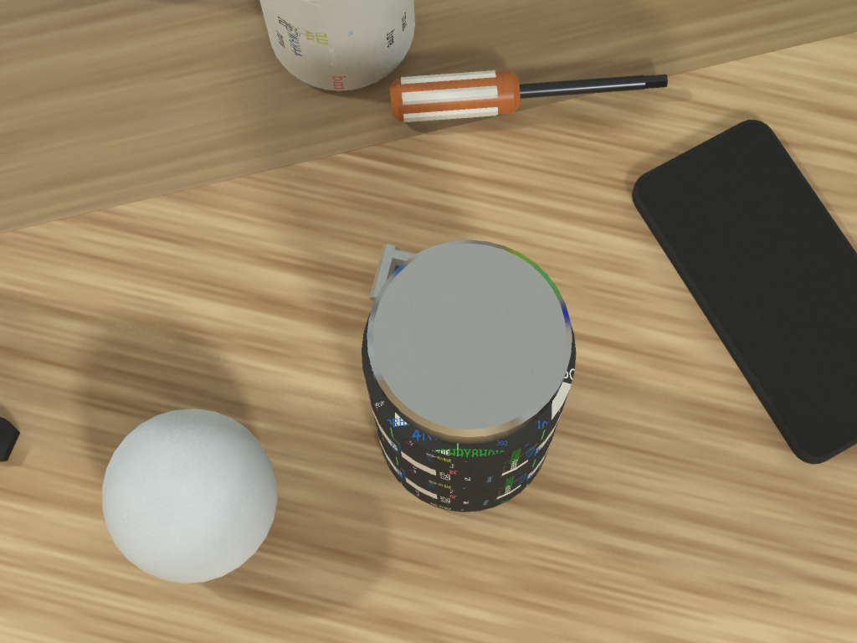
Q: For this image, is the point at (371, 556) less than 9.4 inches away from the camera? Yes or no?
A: No.
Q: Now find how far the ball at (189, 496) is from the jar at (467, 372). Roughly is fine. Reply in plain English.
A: distance from the jar at (467, 372) to the ball at (189, 496) is roughly 5 inches
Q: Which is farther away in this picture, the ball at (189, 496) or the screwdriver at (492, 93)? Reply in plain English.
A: Between the screwdriver at (492, 93) and the ball at (189, 496), the one that lies farther from the camera is the screwdriver.
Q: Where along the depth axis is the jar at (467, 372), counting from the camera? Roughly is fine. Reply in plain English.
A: The camera sees the jar at (467, 372) at a depth of 17 inches.
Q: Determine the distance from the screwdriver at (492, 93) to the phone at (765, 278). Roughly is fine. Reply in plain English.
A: The segment joining the screwdriver at (492, 93) and the phone at (765, 278) has a length of 6 inches.
